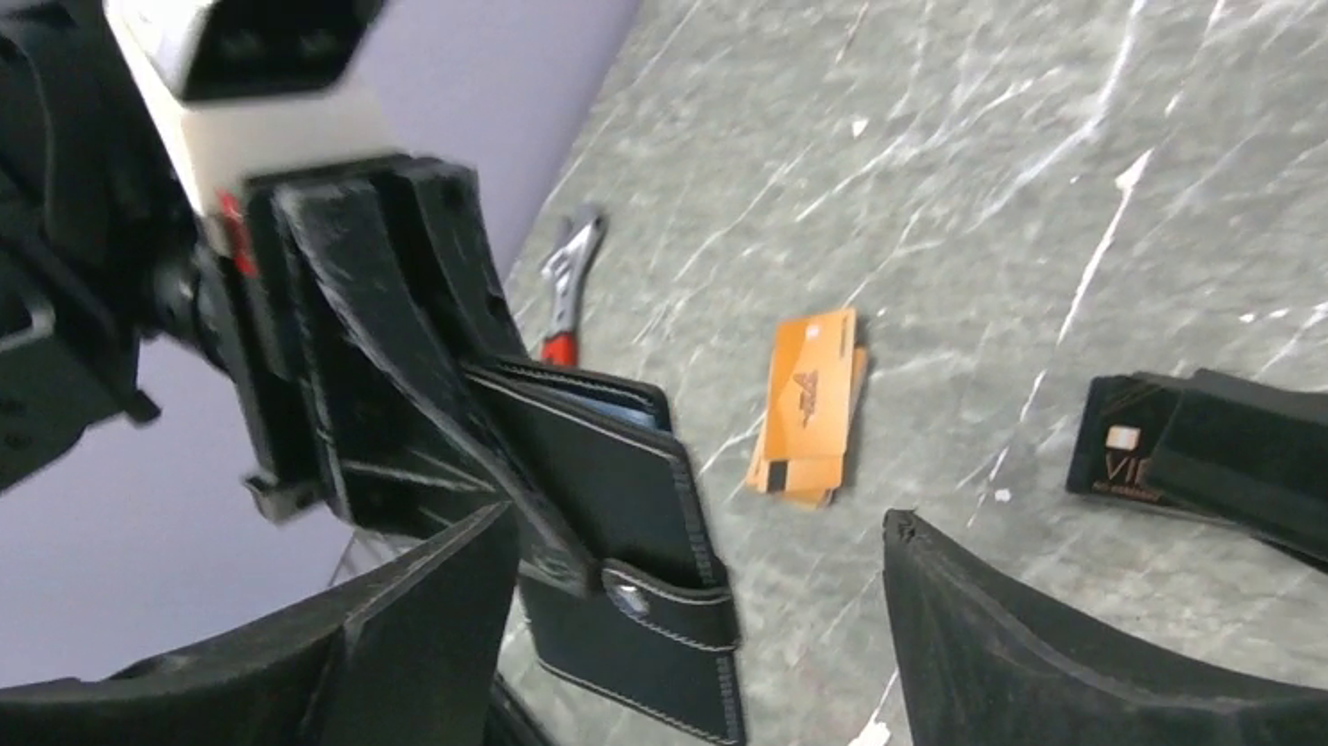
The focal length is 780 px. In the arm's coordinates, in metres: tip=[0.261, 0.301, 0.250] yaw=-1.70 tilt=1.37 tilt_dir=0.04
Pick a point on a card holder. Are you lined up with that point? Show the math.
Card holder: pixel (639, 643)
Going straight down, the gripper lands at: (1081, 664)
Error right in the image ~ -0.058 m
Error up in the image ~ -0.011 m (measured parallel to the ground, though from here the point appears above the landing spot)
Image right, in the arm's axes = (cos(yaw), sin(yaw)) = (cos(-1.70), sin(-1.70)) = (-0.129, -0.992)
Image up, in the arm's axes = (-sin(yaw), cos(yaw)) = (0.992, -0.129)
Move = error right * image right + error up * image up = -0.058 * (-0.129, -0.992) + (-0.011) * (0.992, -0.129) = (-0.003, 0.059) m
Goal = tip + move = (0.261, 0.301) + (-0.003, 0.059) = (0.258, 0.360) m
Distance to move = sqrt((-0.003)**2 + 0.059**2) = 0.059 m
Lined up (within 0.02 m)? 0.059 >= 0.02, so no
